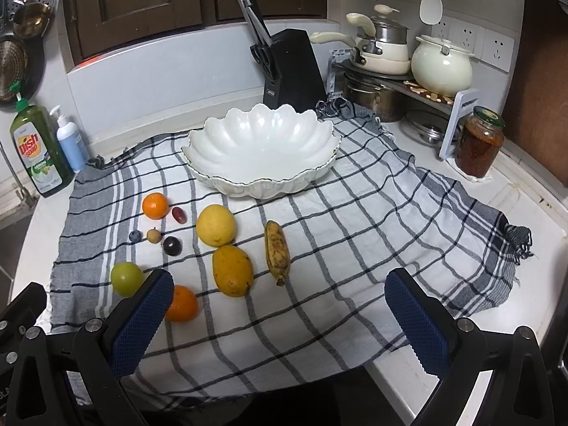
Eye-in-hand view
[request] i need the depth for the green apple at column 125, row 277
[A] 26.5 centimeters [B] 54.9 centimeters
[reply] [A]
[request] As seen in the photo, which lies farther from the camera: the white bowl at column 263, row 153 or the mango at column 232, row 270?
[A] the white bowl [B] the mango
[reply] [A]
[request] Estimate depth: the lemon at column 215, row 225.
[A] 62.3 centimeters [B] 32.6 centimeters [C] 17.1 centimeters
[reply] [B]
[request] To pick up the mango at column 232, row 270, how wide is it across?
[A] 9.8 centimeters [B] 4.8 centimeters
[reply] [B]
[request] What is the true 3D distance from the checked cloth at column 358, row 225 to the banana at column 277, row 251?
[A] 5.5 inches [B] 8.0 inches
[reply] [A]
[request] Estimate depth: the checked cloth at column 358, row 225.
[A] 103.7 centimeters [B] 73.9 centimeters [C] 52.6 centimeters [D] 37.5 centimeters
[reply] [D]
